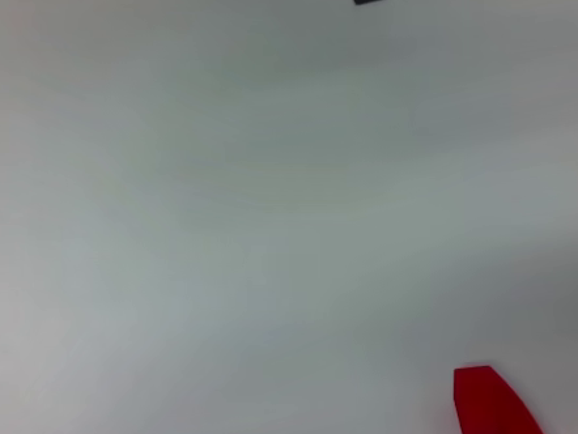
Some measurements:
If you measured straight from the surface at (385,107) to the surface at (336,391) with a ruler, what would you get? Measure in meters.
0.118
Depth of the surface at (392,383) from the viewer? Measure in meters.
0.226
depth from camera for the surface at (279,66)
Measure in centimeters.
32.4
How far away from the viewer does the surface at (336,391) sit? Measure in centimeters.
22.7
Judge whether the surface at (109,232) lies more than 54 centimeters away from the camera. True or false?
False
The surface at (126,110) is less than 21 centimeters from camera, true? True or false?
False
